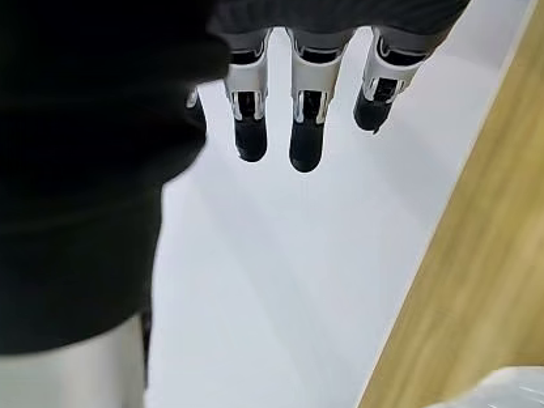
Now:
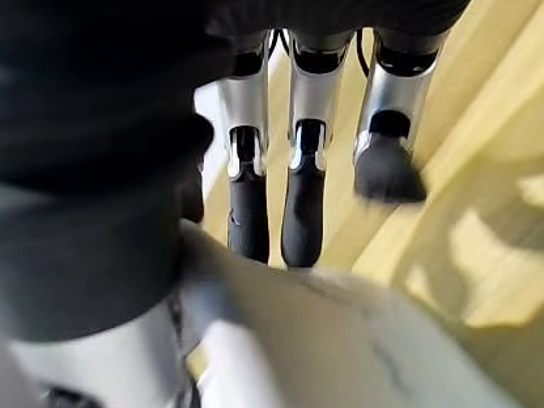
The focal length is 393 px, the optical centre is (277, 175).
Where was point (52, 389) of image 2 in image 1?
on the gripper
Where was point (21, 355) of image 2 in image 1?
on the gripper
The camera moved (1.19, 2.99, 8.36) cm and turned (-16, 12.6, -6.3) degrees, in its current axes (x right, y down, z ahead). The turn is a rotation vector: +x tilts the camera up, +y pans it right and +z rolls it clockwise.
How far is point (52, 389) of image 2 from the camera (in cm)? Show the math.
Match in image 1: it moves with the camera, so can't triangulate
Estimated depth ≈ 6.8 cm
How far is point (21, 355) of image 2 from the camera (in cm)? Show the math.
Match in image 1: it moves with the camera, so can't triangulate
Estimated depth ≈ 6.5 cm
